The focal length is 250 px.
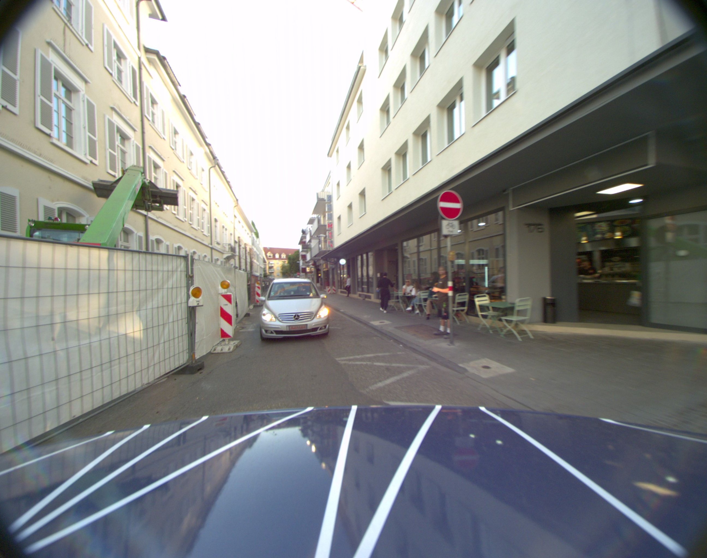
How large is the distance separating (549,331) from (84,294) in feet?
26.3

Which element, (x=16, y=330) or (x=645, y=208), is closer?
(x=16, y=330)

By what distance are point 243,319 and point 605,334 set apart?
10.7 metres

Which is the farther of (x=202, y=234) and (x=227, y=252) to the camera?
(x=227, y=252)

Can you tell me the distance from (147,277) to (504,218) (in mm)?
7139

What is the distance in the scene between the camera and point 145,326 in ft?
11.2

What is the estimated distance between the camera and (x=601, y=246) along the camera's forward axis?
348 inches

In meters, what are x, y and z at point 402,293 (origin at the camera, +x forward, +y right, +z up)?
(10.14, 1.96, -0.47)

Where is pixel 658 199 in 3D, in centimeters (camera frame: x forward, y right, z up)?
(502, 614, 168)

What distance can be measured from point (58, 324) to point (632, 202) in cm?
938

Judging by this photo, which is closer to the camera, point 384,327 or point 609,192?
point 609,192

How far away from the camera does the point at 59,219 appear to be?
7.63m

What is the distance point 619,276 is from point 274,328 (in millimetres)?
11883

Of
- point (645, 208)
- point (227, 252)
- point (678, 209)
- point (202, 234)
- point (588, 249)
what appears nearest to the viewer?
point (678, 209)

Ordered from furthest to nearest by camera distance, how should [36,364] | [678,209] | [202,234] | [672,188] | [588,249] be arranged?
[202,234]
[588,249]
[678,209]
[672,188]
[36,364]

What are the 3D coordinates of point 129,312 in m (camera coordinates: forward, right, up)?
(3.17, -2.87, -0.39)

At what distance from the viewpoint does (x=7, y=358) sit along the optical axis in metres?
2.10

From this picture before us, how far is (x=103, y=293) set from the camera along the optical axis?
2.83 meters

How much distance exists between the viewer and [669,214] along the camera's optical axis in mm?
4929

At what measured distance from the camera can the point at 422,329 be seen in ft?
24.0

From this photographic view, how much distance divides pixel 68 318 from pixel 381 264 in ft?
43.1

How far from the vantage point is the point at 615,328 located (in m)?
5.81

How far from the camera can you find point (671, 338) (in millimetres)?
4852
